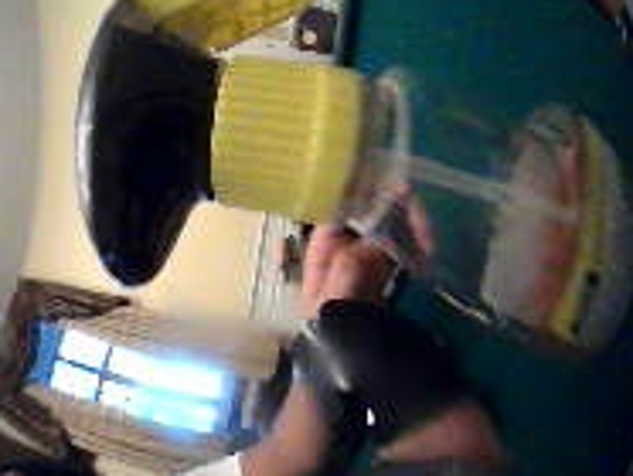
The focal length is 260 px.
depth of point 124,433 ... 1.48m
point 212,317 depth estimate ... 2.31m
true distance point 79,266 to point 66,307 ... 0.47m
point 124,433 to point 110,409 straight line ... 0.27m
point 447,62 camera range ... 0.24m
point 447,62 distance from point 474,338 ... 0.27m
